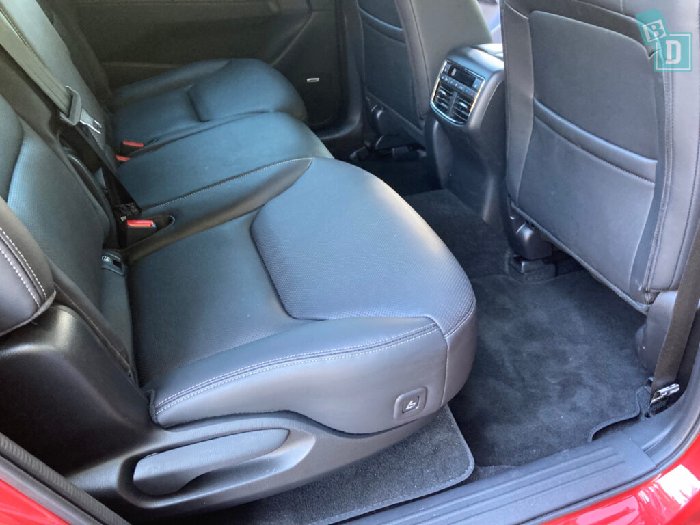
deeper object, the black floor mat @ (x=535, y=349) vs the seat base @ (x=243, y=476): The black floor mat
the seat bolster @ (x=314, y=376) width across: 0.13 meters
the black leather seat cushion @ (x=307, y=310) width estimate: 0.46 meters
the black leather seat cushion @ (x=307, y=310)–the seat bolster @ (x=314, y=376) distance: 0.12 meters
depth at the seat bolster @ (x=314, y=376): 1.15 meters
